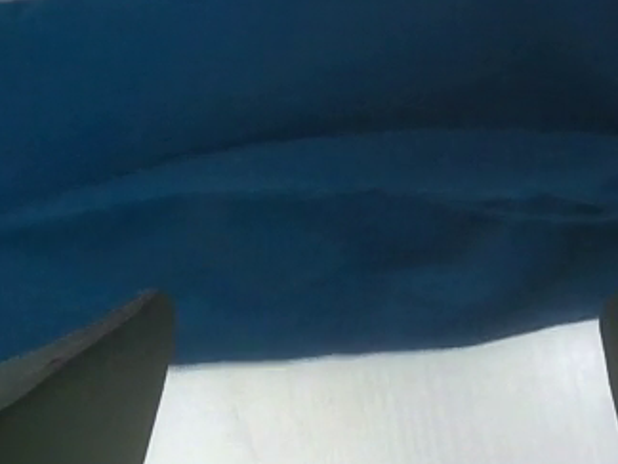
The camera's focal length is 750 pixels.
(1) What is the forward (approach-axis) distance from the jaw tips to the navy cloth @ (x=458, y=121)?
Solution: 5.2 inches
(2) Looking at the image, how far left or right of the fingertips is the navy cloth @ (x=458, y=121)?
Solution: right: 1.1 inches
